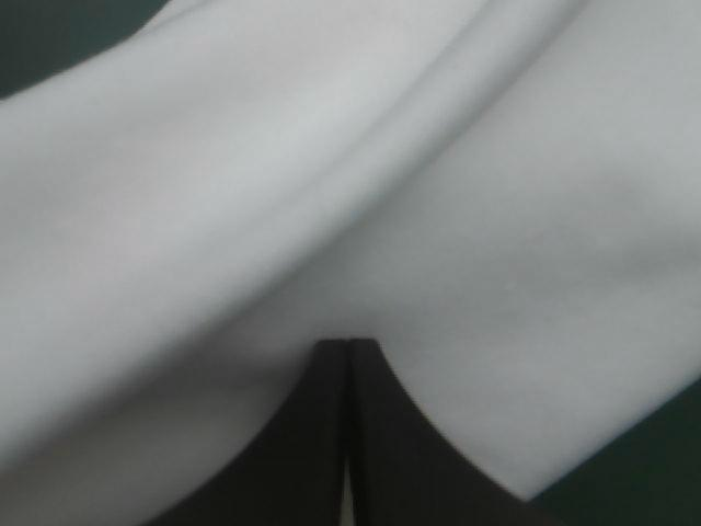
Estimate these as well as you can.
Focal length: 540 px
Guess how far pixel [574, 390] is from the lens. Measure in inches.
Depth: 5 in.
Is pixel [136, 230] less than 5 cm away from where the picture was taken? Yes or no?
no
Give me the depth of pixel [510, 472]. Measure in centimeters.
Estimated at 13 cm.
